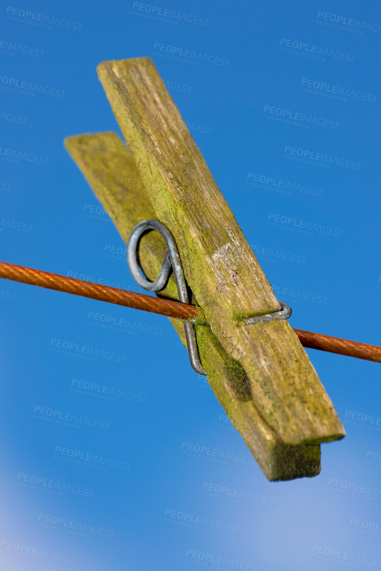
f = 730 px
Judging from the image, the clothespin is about 7.6 cm long.
